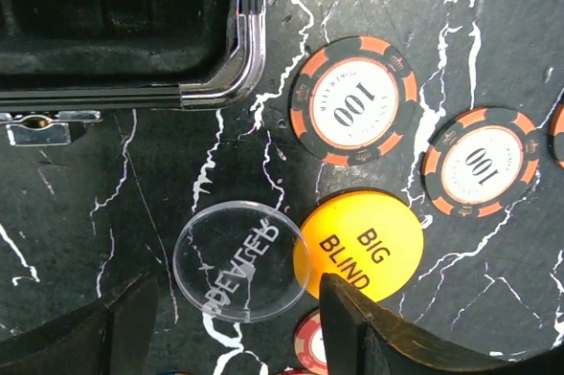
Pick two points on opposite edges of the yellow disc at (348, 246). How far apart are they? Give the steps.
True span ~ 4.4 cm
Opposite edges: (307, 246), (423, 246)
Span in the image = 423 - 307 = 116 px
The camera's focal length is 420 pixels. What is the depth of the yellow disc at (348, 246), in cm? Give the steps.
Depth = focal length * true span / span in the image = 420 * 4.4 / 116 = 15.9 cm
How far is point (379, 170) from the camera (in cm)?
14.4
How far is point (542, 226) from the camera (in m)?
0.16
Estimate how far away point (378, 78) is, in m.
0.13
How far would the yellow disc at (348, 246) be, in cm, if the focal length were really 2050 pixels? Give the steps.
Depth = focal length * true span / span in the image = 2050 * 4.4 / 116 = 77.8 cm
